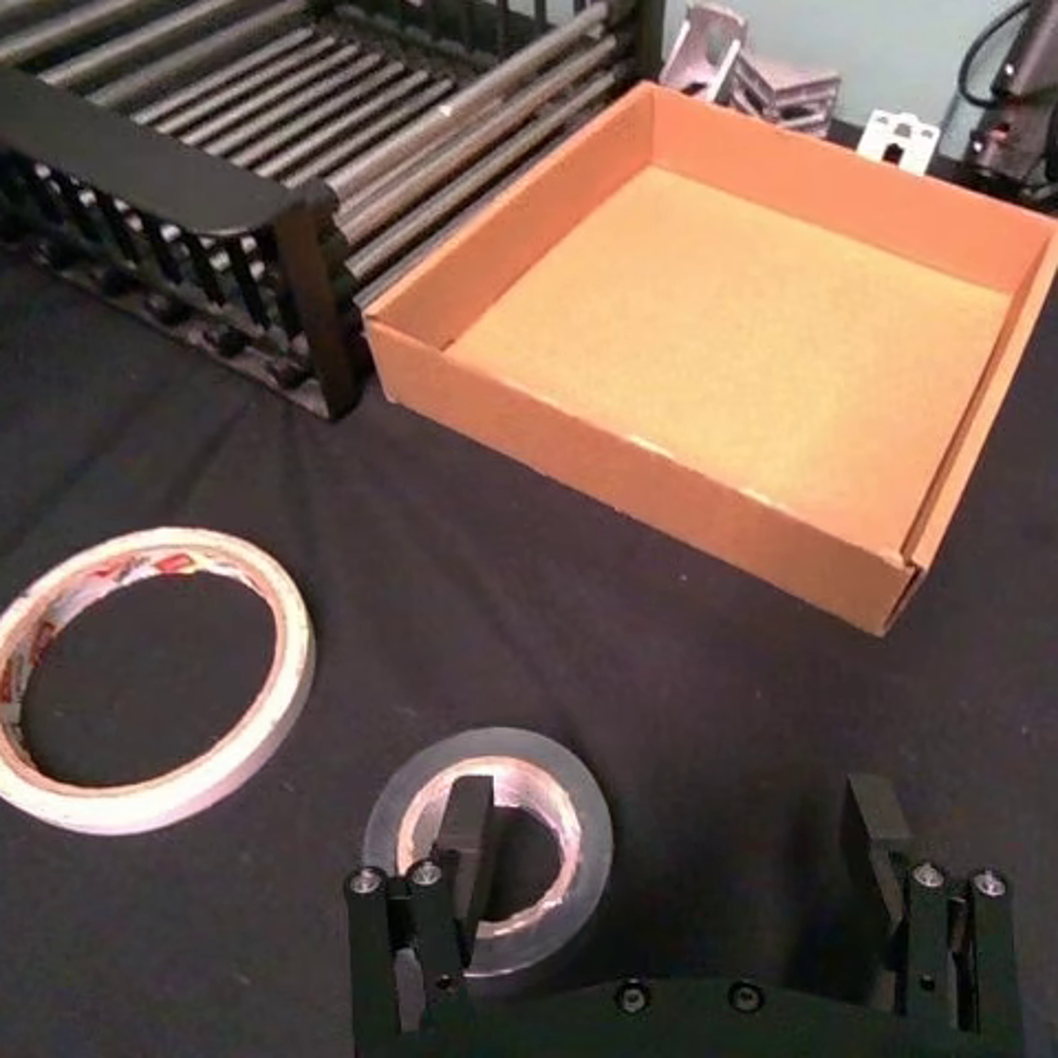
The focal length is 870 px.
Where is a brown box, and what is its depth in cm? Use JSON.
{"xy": [750, 331], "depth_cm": 35.5}
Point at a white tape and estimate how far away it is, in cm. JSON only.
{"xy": [117, 563], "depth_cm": 26.7}
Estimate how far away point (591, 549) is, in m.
0.29
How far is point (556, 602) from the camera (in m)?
0.28
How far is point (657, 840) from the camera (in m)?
0.23
